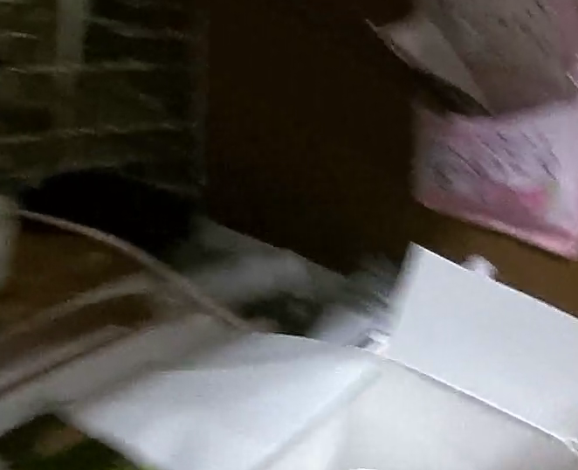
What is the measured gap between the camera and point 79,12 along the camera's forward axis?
65.3 centimetres

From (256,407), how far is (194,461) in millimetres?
45

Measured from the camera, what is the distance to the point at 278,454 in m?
0.242

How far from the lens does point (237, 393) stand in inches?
10.77

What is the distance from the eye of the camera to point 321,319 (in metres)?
0.543

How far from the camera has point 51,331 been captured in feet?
1.130

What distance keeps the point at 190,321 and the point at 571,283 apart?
1.236 ft

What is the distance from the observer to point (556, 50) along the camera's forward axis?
16.85 inches

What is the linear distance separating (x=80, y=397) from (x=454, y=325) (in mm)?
229

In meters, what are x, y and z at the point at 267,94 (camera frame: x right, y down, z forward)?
(-0.021, -0.189, 0.706)

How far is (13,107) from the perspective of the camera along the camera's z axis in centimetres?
60.9

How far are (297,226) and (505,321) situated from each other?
44.6 cm

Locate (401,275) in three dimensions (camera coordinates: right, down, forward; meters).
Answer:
(0.129, 0.041, 0.610)

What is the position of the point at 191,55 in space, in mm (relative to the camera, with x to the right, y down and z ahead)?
(-135, -287, 805)

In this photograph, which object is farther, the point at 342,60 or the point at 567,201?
the point at 342,60

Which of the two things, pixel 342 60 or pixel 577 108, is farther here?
pixel 342 60

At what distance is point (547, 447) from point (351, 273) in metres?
0.402

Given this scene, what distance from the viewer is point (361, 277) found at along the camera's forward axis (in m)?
0.613

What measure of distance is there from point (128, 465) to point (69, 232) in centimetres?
21.2

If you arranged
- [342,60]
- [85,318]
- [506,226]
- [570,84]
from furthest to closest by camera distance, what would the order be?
[342,60]
[506,226]
[570,84]
[85,318]

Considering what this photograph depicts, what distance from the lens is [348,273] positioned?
67.0 centimetres

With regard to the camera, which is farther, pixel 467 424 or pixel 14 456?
pixel 14 456

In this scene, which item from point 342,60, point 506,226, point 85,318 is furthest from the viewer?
point 342,60
